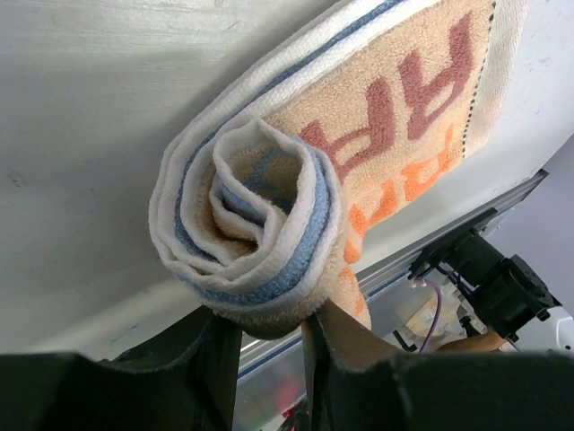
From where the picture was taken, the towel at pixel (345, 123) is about 4.9 inches away.
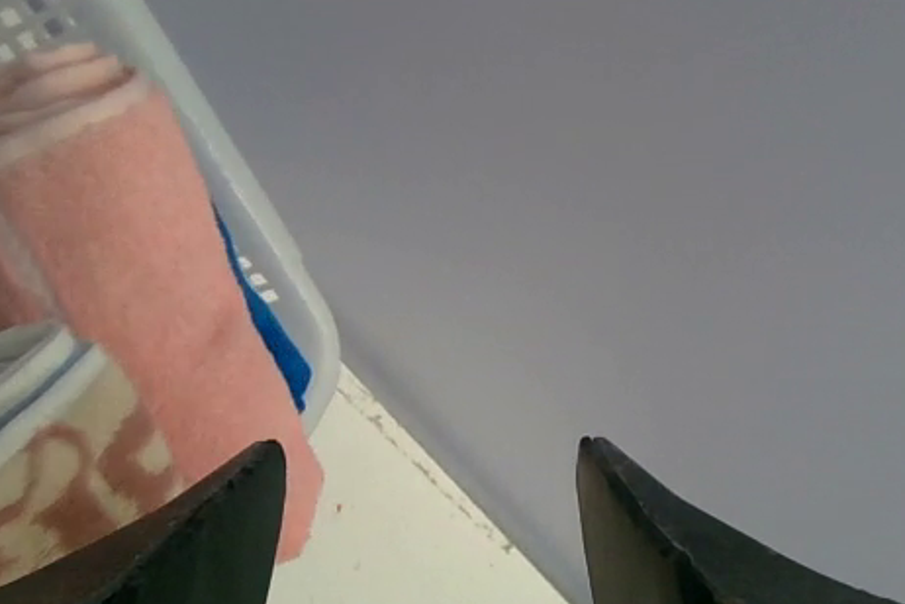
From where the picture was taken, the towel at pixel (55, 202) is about 8.2 inches away.
